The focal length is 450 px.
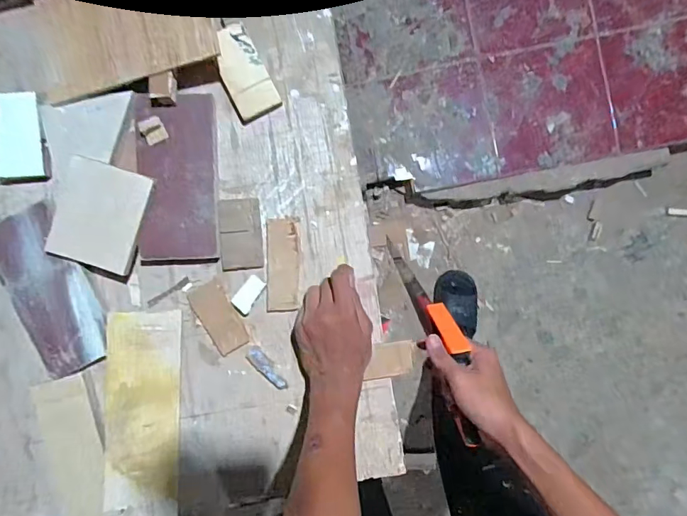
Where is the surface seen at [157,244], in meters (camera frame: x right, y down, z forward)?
(-0.218, -0.016, 0.526)

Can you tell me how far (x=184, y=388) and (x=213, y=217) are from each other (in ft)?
0.694

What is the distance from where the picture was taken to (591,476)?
1.241 metres

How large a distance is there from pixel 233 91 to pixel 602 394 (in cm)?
126.0

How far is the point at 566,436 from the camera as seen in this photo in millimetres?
1242

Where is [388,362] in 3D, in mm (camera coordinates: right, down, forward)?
(55, 127, 552)

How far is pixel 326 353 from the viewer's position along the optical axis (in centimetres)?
48.9

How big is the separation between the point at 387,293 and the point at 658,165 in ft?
2.570

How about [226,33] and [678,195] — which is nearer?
[226,33]

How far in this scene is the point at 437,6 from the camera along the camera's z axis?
113.7 cm

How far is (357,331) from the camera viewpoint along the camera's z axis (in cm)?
49.6

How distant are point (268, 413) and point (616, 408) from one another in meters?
1.128

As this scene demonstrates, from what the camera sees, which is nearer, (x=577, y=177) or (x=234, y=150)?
(x=234, y=150)

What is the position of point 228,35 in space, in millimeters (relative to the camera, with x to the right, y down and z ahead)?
(-137, -263, 533)

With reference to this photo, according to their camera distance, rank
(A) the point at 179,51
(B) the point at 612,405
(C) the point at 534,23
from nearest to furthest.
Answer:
1. (A) the point at 179,51
2. (C) the point at 534,23
3. (B) the point at 612,405

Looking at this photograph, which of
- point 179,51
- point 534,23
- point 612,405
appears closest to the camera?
point 179,51

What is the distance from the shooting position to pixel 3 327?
20.84 inches

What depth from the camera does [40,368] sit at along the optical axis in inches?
20.95

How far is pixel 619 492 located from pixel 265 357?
1226 mm

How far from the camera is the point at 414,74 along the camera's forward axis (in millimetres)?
1138

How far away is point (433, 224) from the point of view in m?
1.246

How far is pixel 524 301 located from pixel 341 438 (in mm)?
969

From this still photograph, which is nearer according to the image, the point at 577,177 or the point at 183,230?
the point at 183,230
